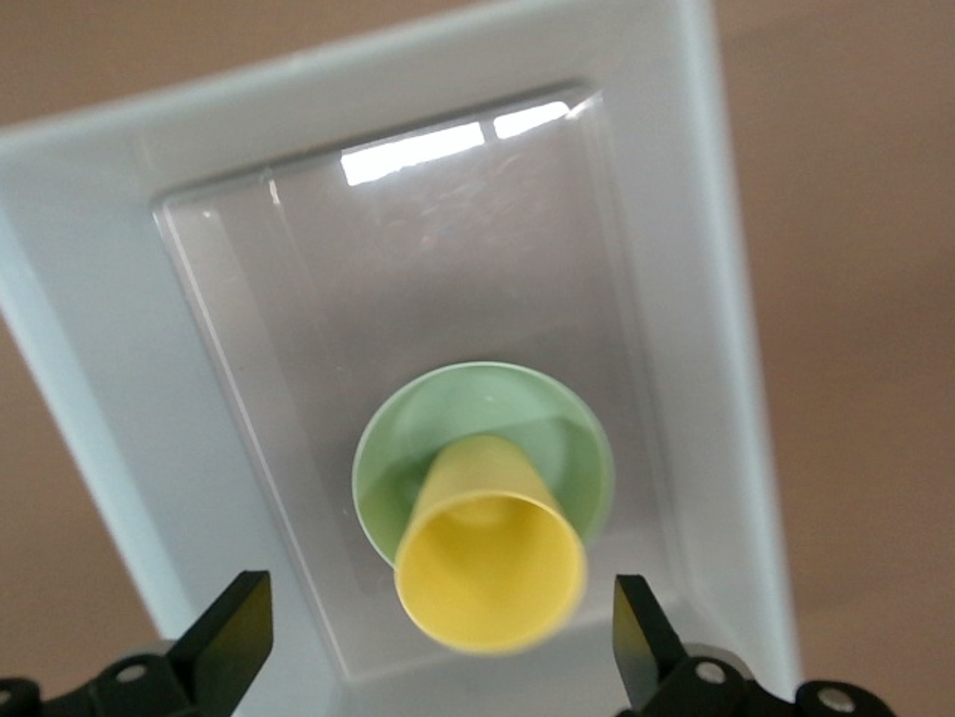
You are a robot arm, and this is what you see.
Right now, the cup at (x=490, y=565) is 11.9 cm from the gripper tips.
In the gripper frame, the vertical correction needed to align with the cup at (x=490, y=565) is 4.4 cm down.
